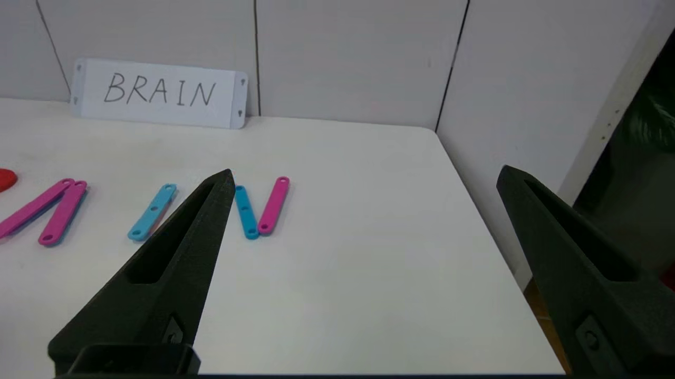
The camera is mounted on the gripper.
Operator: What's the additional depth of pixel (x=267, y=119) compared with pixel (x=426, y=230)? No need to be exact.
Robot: 263 mm
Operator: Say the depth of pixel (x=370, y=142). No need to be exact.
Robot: 688 mm
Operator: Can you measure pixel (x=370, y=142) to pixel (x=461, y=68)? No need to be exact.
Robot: 225 mm
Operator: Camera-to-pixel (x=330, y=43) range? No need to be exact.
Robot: 670 mm
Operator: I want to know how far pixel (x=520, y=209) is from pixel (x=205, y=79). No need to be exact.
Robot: 708 mm
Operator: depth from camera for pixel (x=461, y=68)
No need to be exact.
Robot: 661 mm
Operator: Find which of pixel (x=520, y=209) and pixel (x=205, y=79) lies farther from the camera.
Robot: pixel (x=205, y=79)
